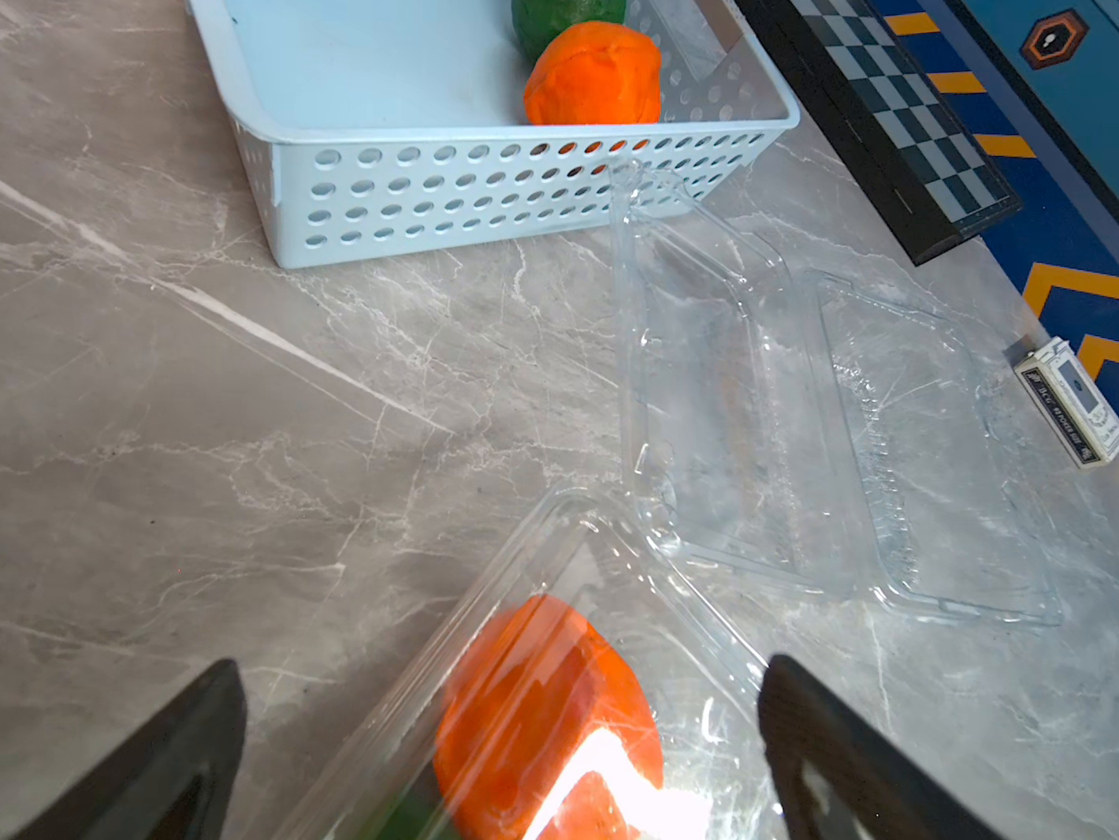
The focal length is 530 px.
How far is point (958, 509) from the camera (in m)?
0.35
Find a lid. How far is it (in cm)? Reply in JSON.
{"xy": [562, 737], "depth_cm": 15.6}
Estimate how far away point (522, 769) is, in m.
0.15
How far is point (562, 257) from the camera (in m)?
0.30
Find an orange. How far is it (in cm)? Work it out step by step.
Pixel: (594, 80)
Edge pixels: (532, 72), (659, 72)
Apparent size = 659 - 532 = 127 px
Real size ≈ 6.9 cm
Distance = focal length * real size / apparent size = 530 * 6.9 / 127 = 28.8 cm
